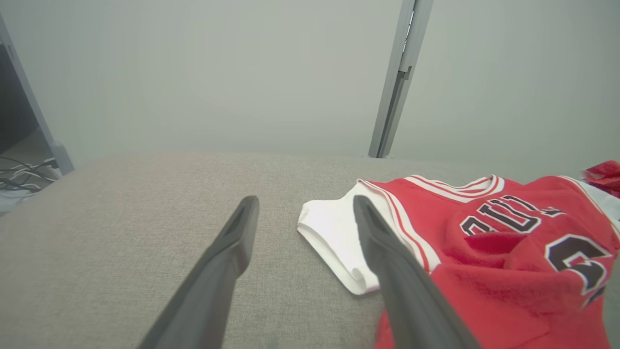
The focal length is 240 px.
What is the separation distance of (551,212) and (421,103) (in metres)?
0.492

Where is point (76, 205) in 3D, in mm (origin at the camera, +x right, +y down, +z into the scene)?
(-278, 43, 276)

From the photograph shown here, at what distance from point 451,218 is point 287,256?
0.558 feet

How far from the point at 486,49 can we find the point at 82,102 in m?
1.028

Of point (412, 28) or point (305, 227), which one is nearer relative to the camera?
point (305, 227)

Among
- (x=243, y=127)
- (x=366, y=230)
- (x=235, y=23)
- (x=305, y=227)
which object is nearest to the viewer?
(x=366, y=230)

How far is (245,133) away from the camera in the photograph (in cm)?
64.8

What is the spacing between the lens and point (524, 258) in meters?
0.148

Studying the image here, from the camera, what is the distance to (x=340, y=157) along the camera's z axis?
1.417 feet

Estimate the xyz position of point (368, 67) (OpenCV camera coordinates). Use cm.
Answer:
(14.5, -24.8, 58.4)

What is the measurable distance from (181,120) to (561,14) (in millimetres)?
985

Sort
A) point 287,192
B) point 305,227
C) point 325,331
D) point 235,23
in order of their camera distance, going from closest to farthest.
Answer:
point 325,331 < point 305,227 < point 287,192 < point 235,23

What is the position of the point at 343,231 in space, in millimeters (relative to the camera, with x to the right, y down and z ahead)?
(34, 61, 233)

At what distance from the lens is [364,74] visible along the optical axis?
0.589 metres

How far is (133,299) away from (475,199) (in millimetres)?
361

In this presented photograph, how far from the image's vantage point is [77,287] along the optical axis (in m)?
0.185

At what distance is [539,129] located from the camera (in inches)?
26.63

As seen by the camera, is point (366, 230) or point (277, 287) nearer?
point (366, 230)

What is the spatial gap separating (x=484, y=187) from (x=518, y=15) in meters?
0.514

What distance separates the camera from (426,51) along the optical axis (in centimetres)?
58.3

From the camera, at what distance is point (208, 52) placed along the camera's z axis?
21.40 inches

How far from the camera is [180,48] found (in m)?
0.538

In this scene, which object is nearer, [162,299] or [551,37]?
[162,299]
